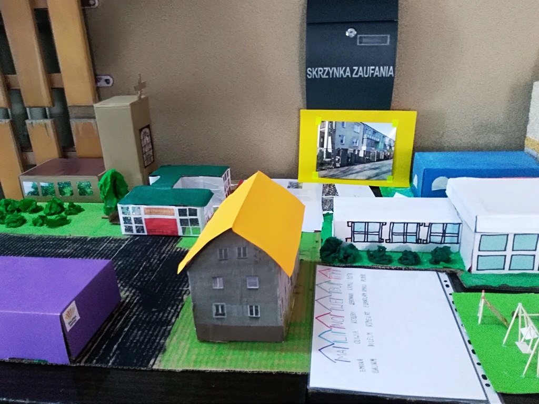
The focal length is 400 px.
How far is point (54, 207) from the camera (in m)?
1.05
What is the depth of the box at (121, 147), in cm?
121.7
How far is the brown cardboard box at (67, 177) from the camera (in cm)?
124.3
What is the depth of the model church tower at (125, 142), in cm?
121.7
